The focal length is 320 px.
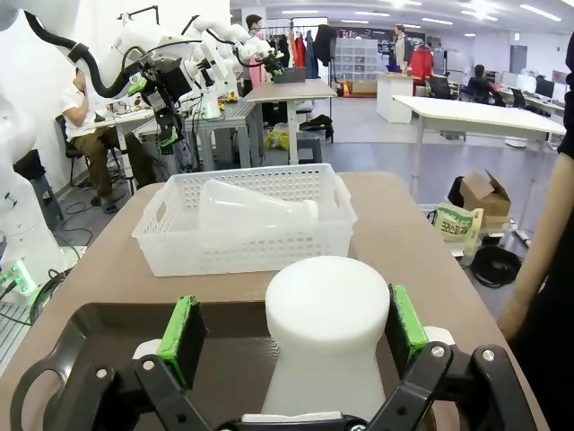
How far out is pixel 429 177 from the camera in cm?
289.3

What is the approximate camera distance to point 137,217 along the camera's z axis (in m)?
0.59

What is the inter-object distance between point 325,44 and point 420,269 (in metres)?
3.98

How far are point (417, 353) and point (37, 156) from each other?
2.96 metres

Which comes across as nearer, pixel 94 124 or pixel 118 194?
pixel 94 124

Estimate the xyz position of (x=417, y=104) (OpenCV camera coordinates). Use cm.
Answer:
(71.2, -65.8, 160.7)

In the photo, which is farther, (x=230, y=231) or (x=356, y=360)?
(x=230, y=231)

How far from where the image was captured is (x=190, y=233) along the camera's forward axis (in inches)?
15.06

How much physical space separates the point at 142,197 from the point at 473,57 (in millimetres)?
6712

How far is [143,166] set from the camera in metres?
2.33

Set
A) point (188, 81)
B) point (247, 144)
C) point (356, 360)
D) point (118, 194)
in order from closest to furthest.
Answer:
point (356, 360) → point (188, 81) → point (247, 144) → point (118, 194)

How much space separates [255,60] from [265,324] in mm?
2505

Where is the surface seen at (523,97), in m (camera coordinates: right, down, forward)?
(3.571, -1.925, 3.733)

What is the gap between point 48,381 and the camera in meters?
0.25

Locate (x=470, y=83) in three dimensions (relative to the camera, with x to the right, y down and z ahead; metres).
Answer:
(3.283, -2.524, 4.820)

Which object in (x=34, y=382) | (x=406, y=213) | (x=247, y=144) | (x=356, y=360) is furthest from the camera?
(x=247, y=144)

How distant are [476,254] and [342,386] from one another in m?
1.94

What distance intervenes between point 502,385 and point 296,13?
633.0cm

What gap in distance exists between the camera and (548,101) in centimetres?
379.1

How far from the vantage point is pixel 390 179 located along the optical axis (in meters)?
0.69

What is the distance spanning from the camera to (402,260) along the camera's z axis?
0.43 metres

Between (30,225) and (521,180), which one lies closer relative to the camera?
(30,225)

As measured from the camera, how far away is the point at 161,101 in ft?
1.50
